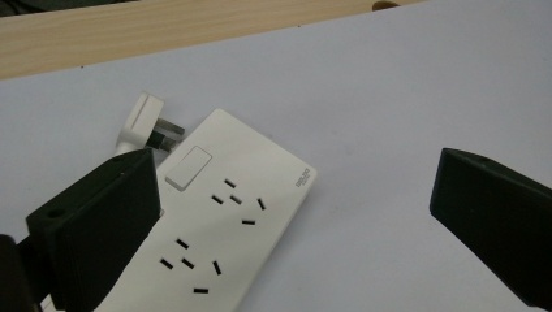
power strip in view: Yes.
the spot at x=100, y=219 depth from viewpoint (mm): 65
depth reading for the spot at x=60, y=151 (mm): 193
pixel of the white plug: x=143, y=122
